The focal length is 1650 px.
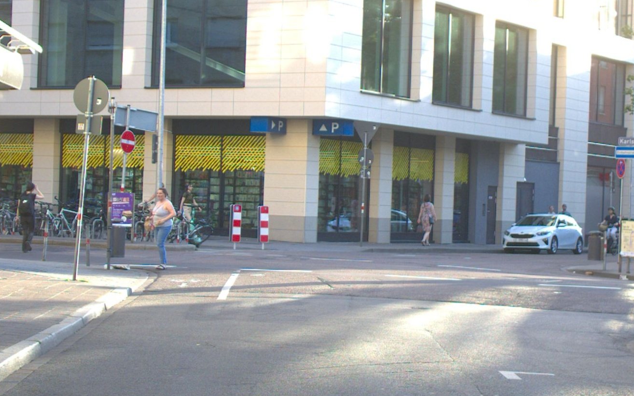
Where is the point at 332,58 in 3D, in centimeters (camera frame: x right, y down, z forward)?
(45, -412, 4916)

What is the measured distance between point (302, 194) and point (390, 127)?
134 inches

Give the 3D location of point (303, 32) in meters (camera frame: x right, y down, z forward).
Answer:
(-0.40, -4.96, 49.70)

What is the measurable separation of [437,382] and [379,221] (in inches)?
1465

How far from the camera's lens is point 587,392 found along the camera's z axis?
1333 cm

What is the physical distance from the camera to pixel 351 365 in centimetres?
1459

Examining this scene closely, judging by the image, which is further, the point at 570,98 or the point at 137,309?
the point at 570,98

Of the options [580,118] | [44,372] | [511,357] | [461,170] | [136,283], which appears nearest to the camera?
[44,372]

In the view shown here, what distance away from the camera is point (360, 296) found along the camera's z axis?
25.0 meters

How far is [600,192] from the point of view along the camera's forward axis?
70.8m

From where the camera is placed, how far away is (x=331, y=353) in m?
15.8

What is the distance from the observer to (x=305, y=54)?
4966 cm

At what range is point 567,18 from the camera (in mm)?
63709

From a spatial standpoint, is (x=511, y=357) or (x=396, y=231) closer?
(x=511, y=357)

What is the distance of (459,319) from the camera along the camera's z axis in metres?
21.2

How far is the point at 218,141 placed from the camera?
5326 centimetres

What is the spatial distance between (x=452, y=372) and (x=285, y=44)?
119 ft

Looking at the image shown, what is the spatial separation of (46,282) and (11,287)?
4.65 feet

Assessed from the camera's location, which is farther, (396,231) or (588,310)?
(396,231)

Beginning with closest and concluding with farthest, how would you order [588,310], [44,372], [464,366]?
[44,372], [464,366], [588,310]

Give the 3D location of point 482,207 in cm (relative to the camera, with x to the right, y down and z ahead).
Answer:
(616, 37, 6197)

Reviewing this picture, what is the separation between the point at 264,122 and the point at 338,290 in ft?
81.7

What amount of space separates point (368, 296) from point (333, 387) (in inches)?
465
